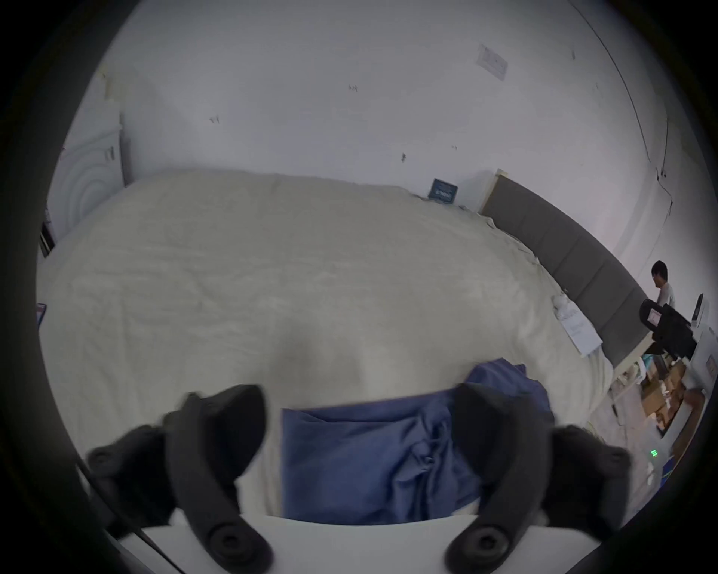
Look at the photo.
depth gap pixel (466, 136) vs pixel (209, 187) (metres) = 0.178
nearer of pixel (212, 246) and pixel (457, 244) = pixel (212, 246)
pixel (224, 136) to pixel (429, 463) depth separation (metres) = 0.542
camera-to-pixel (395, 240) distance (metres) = 0.612
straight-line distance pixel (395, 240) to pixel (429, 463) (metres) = 0.551
